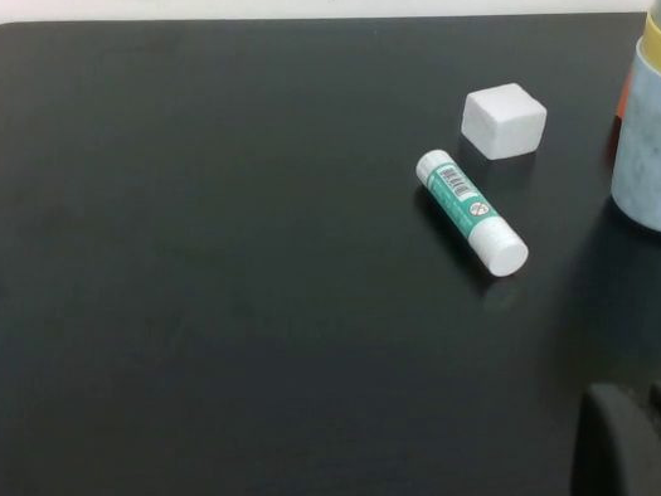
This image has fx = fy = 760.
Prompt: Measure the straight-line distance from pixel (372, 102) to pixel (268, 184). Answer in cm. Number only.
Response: 11.5

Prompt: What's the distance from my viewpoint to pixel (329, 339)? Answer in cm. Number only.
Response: 33.3

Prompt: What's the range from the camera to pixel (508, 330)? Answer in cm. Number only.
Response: 34.1

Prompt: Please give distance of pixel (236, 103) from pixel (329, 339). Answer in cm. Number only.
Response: 21.4

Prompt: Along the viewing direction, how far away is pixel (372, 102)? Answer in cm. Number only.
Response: 49.8

